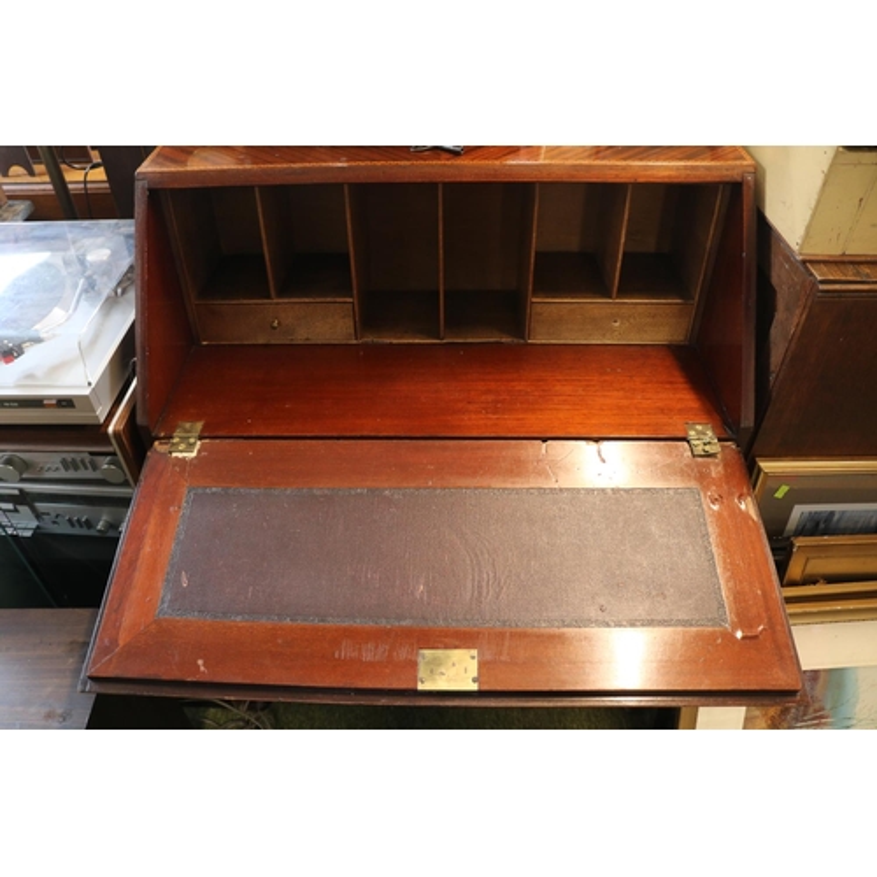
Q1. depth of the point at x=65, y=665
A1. 121.7 centimetres

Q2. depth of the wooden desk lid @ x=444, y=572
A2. 109.9 centimetres

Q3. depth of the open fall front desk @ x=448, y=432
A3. 121.0 centimetres

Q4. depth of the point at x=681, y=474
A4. 116.5 centimetres

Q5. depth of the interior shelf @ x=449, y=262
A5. 138.1 centimetres

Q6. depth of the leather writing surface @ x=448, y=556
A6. 111.0 centimetres

